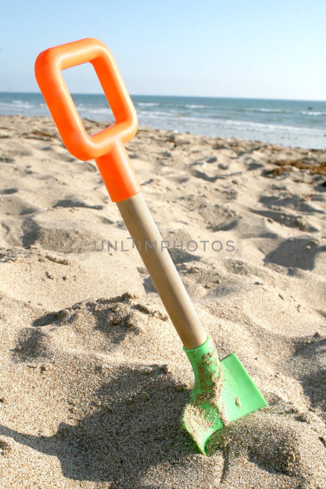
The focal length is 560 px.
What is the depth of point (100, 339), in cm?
74.4
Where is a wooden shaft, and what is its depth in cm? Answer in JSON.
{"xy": [162, 270], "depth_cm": 58.4}
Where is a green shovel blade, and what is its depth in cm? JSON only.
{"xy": [217, 393], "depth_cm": 63.1}
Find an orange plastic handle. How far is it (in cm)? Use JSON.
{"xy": [71, 119], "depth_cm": 51.4}
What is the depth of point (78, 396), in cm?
65.9
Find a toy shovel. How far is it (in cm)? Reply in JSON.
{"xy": [123, 188], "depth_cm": 56.1}
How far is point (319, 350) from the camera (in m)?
0.783
